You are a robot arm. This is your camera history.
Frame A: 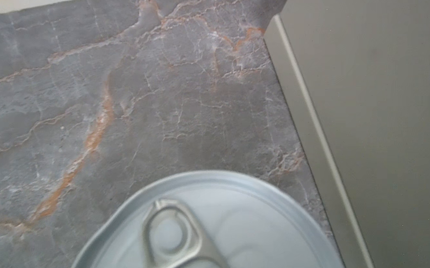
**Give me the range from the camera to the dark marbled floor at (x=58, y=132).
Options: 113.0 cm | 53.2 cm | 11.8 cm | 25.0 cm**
11.8 cm

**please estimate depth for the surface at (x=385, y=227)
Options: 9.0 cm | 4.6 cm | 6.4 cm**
9.0 cm

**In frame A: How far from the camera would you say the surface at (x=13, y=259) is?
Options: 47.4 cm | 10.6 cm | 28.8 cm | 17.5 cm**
10.6 cm

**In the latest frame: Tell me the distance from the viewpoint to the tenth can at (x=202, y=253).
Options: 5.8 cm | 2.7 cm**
5.8 cm

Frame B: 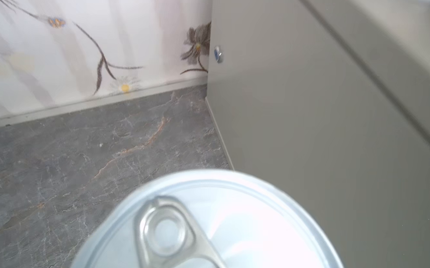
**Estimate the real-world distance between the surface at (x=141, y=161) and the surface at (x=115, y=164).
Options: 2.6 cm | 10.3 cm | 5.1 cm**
5.1 cm

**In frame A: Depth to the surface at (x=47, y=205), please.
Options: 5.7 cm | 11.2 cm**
11.2 cm

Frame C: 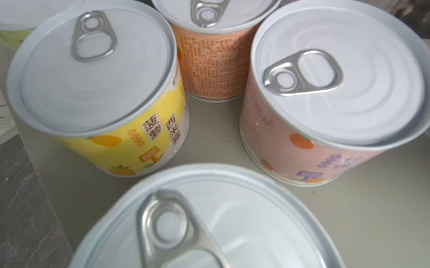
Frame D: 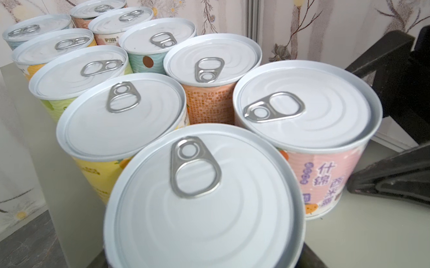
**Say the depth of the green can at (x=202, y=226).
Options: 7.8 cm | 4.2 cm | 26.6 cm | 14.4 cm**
7.8 cm

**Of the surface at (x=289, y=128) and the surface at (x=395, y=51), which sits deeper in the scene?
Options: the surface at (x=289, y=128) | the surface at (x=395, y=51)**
the surface at (x=395, y=51)

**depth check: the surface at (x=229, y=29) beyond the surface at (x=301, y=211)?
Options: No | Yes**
Yes

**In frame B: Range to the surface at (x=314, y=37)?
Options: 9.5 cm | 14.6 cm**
14.6 cm

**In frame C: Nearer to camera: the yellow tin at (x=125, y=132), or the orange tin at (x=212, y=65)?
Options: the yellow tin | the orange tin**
the yellow tin

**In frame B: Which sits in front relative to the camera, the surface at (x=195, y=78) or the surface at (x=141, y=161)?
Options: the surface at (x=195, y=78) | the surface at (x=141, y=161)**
the surface at (x=141, y=161)

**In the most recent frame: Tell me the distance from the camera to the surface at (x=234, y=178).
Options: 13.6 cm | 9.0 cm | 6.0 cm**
9.0 cm

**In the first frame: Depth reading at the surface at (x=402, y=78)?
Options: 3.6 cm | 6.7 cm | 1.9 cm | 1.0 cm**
6.7 cm

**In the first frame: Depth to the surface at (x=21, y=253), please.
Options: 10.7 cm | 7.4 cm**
10.7 cm

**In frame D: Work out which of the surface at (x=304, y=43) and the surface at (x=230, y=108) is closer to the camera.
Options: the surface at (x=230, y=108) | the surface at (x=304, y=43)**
the surface at (x=230, y=108)

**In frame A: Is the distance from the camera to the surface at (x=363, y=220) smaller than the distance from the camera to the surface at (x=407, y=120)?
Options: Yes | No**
No

